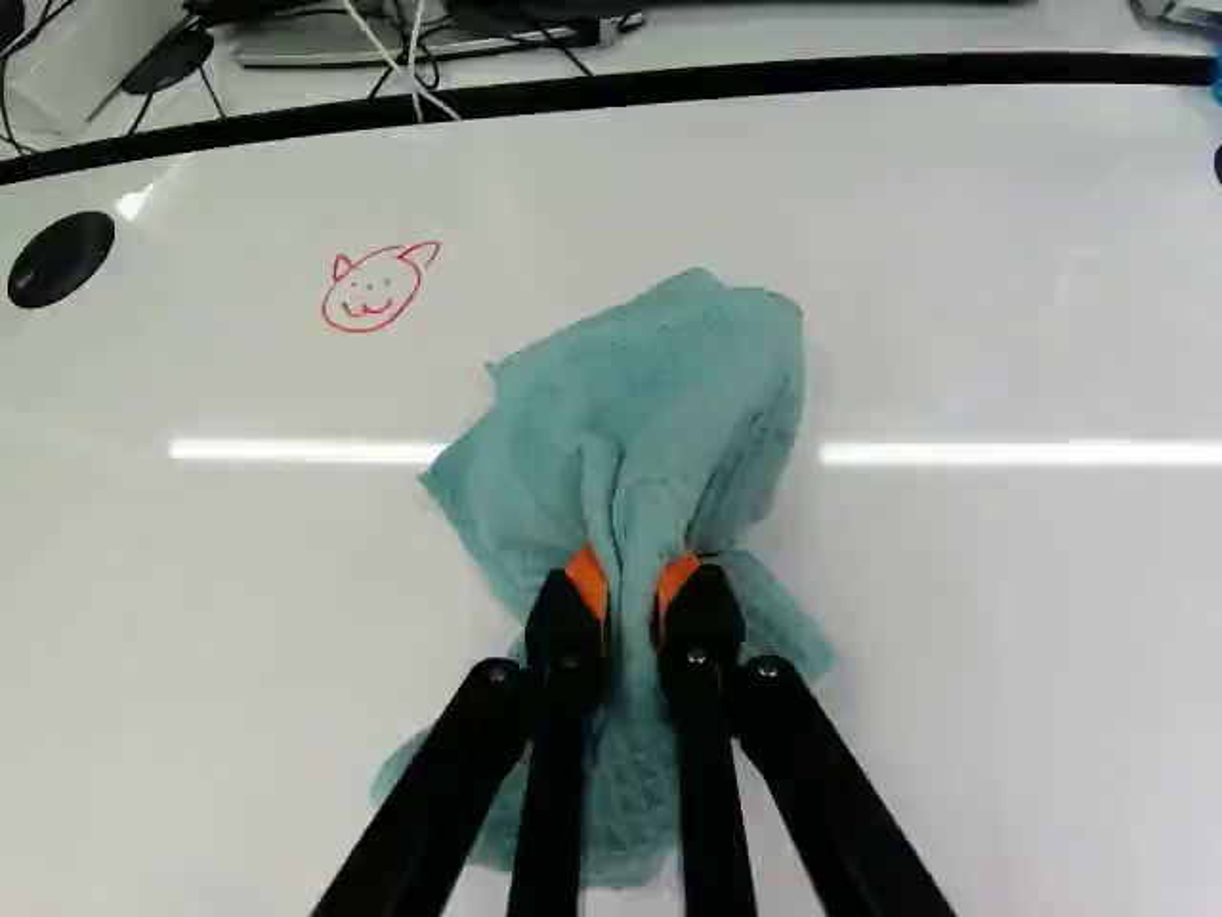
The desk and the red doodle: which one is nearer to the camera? desk
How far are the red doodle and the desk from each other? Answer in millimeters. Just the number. 374
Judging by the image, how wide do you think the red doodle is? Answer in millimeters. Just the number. 64
